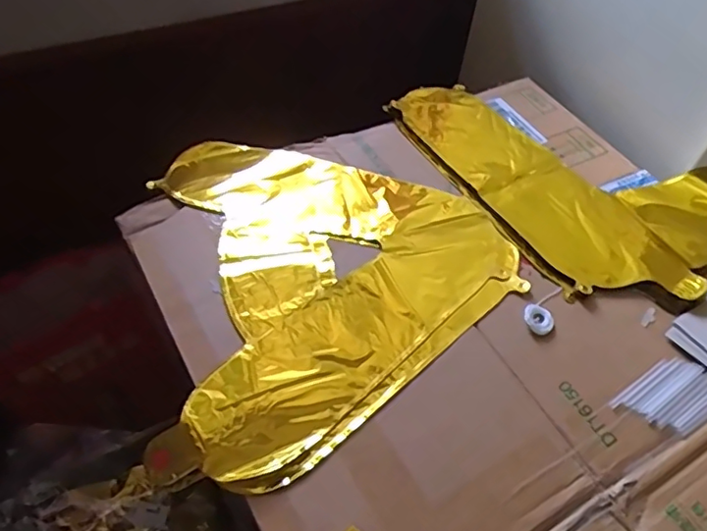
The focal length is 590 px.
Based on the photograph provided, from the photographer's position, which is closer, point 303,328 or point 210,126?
point 303,328

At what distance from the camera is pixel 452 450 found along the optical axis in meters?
0.48

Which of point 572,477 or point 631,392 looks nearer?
point 572,477

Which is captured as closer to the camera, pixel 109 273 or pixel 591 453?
pixel 591 453

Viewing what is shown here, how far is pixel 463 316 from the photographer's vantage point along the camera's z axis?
56.2 centimetres

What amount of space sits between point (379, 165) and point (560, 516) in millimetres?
424

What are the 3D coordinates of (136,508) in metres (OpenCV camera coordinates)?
(-0.343, 0.386, 0.931)

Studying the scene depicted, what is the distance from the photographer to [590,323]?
0.57 metres

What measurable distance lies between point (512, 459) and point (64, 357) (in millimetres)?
831

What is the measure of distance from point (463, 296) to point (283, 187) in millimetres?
234

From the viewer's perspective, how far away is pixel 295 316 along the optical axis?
55.5 cm

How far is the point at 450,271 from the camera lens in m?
0.59

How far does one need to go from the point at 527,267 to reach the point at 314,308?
226mm

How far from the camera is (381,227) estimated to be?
0.62 m

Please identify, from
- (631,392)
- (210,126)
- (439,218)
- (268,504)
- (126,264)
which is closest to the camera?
(268,504)

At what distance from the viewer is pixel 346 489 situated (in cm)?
45.7

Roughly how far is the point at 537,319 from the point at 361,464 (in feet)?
0.73

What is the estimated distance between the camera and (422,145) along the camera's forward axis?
0.72 m

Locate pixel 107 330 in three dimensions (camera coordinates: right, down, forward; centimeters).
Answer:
(-43.8, 11.6, 104.7)

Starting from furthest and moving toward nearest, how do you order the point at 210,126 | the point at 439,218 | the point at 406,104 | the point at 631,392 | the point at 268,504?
1. the point at 210,126
2. the point at 406,104
3. the point at 439,218
4. the point at 631,392
5. the point at 268,504

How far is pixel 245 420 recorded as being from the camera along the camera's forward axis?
1.601 ft

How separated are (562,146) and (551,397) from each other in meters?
0.36

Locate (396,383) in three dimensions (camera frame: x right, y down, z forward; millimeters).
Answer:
(38, 104, 517)
